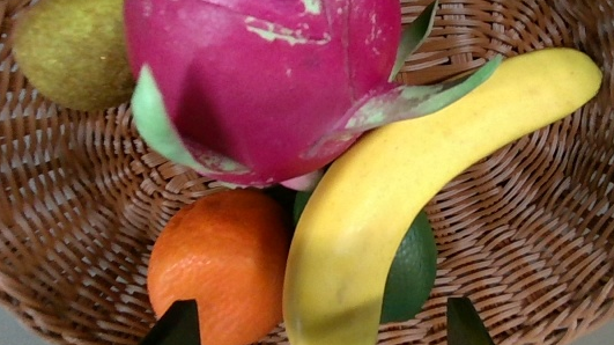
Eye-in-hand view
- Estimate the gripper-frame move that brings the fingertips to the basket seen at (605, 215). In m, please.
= right 0.132, up 0.021 and forward 0.050
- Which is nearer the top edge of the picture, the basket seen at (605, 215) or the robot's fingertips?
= the basket seen at (605, 215)
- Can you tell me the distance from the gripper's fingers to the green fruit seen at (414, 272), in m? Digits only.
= 0.049
